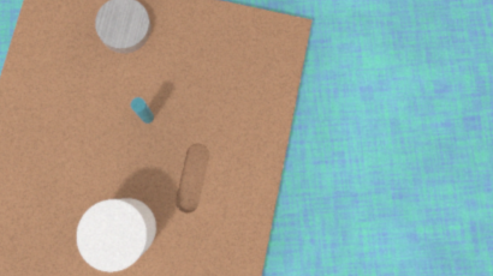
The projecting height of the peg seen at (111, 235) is 1.9 inches.
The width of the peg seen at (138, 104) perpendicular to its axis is 0.3 inches.
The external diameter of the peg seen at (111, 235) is 1.4 inches.
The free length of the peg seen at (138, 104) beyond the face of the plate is 1.8 inches.
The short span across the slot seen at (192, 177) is 0.6 inches.
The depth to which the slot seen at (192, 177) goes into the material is 0.2 inches.
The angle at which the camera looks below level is 82 degrees.
